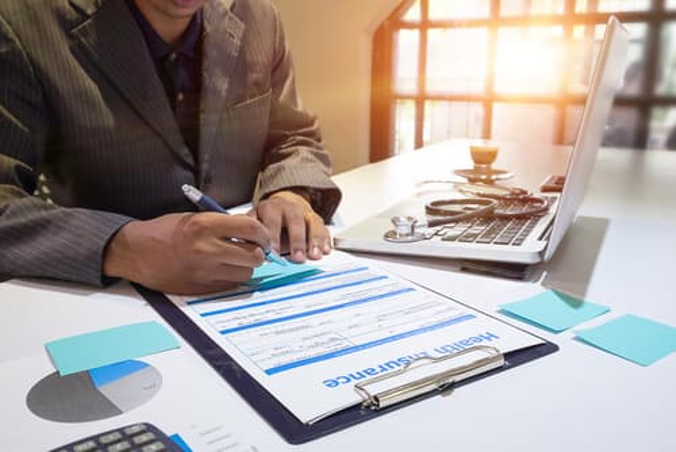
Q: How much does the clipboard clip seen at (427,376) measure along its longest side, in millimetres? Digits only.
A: 116
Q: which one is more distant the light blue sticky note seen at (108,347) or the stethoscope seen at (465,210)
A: stethoscope
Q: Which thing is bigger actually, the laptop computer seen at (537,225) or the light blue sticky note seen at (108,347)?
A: laptop computer
